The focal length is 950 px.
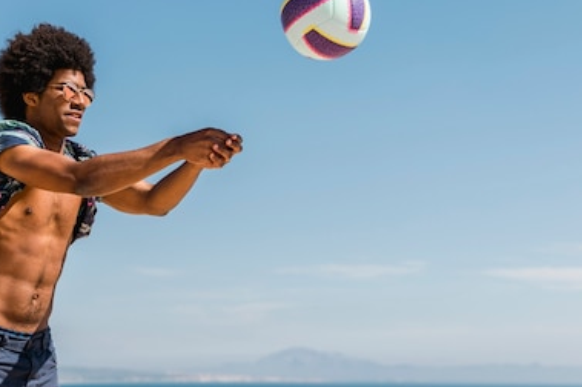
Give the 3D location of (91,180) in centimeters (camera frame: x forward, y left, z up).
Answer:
(323, 69, 4)

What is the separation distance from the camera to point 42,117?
3.96 metres

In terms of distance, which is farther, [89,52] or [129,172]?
[89,52]

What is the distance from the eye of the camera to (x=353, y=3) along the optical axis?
14.5 ft

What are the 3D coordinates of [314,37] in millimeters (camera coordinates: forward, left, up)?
(4402, -106, 724)

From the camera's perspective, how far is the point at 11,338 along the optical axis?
359cm

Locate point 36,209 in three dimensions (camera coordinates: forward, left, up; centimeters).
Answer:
(371, 101, -6)

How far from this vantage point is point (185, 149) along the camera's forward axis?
318 cm

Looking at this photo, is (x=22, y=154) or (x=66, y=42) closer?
(x=22, y=154)

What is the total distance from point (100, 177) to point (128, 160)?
117 millimetres

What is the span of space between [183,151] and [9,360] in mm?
1130

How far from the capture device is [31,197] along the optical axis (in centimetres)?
372

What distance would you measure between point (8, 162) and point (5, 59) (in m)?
0.85

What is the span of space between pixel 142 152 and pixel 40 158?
0.42 m

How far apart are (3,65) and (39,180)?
101cm

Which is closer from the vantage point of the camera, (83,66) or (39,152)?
(39,152)

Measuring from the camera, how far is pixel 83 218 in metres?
3.97

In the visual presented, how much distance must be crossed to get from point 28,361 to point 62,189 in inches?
32.0

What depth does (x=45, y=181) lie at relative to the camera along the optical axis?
3.31m

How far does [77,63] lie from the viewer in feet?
13.3

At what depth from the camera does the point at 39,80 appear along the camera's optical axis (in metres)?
3.97
